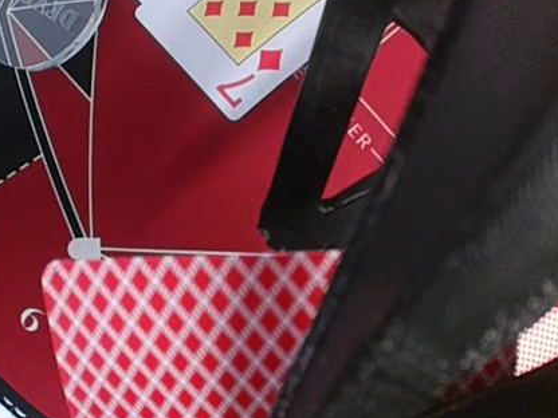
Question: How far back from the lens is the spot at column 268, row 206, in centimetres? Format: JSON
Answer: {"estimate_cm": 10}

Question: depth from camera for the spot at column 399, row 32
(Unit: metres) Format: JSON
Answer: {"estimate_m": 0.17}

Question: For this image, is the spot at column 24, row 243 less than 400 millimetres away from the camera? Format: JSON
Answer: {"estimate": true}

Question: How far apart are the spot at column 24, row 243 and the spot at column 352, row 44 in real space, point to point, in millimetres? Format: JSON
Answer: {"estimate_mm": 159}

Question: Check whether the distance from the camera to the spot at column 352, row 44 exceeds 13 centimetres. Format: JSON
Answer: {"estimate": false}

